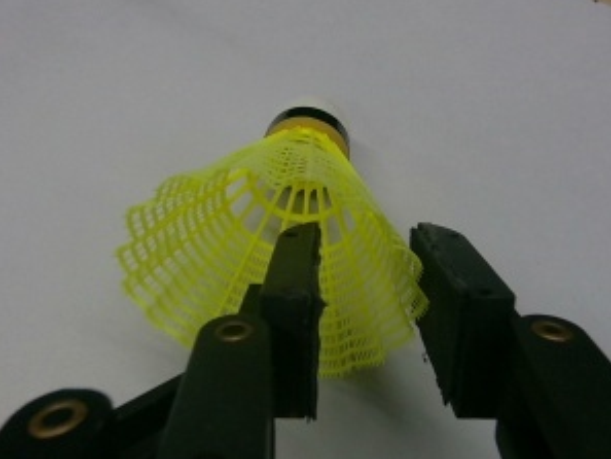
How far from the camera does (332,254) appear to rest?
0.11 meters

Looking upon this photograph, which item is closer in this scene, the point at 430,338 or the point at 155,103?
the point at 430,338

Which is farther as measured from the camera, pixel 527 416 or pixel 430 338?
pixel 430 338

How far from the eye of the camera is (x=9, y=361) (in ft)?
0.39

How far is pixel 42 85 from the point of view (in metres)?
0.17

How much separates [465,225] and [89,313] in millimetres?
118

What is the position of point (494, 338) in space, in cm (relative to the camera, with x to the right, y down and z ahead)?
(3.1, 1.8, 7.0)

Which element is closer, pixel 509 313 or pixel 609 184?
pixel 509 313

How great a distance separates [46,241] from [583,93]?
211 mm

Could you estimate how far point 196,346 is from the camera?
0.07 m

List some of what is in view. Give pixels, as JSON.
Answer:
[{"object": "yellow mesh skirt", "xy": [256, 243]}]

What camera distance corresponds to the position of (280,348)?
0.07 metres

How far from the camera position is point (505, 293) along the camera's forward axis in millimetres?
70

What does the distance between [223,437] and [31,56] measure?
0.595 feet

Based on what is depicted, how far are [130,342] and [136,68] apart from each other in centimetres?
10.8

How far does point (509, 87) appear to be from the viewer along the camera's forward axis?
0.602 feet

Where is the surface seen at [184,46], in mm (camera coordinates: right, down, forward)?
(-49, -74, 185)

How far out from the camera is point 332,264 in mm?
108
